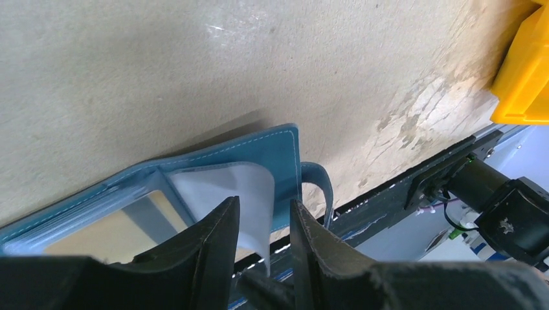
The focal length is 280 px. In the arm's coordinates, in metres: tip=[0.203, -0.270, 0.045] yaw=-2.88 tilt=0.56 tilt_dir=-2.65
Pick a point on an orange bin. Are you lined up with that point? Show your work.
Orange bin: pixel (519, 87)
Spot straight below the gripper: (253, 188)
Gap right in the image ≈ 0.284 m
Gap up in the image ≈ -0.006 m (measured in the arm's xy plane; from this camera angle, the point appears above the landing spot)
Image right, in the arm's axes = (cos(yaw), sin(yaw)) = (cos(-2.88), sin(-2.88)) = (-0.966, -0.259)
Image up, in the arm's axes = (-sin(yaw), cos(yaw)) = (0.259, -0.966)
Move = gap right × image right + gap up × image up = 0.284 × (-0.966, -0.259) + (-0.006) × (0.259, -0.966) = (-0.276, -0.068) m
Goal = tip + move = (0.203, -0.270) + (-0.276, -0.068) = (-0.073, -0.338) m
Length of the move = √((-0.276)² + (-0.068)²) = 0.284 m
Lined up (within 0.02 m)? 0.284 ≥ 0.02, so no
